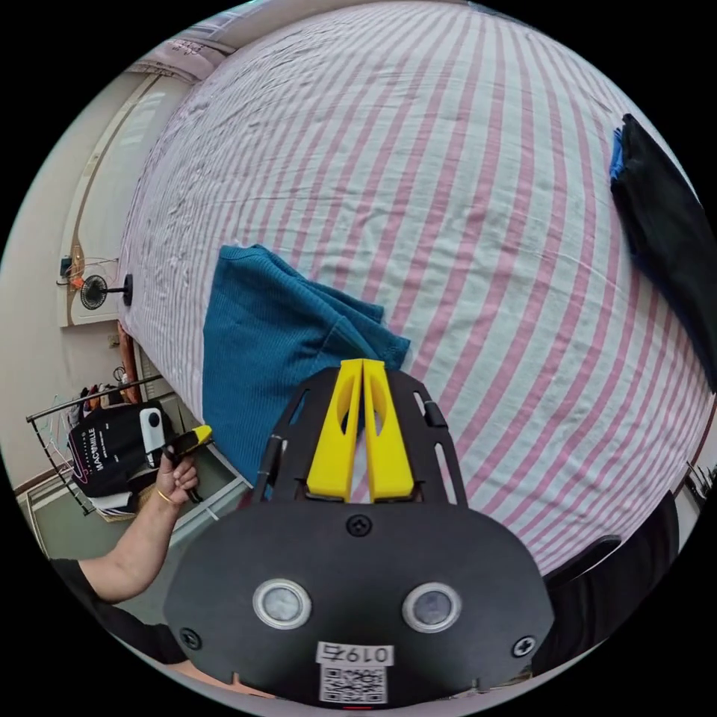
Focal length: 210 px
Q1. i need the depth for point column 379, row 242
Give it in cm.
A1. Estimated at 17 centimeters.

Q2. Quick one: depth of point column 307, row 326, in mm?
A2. Roughly 182 millimeters from the viewpoint.

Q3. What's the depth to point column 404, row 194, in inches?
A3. Somewhere near 6 inches.

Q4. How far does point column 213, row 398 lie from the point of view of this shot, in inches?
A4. Maybe 10 inches.

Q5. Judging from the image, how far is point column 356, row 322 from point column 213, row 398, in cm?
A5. It's about 25 centimeters.

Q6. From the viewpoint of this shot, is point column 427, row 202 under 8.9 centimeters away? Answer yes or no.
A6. No.

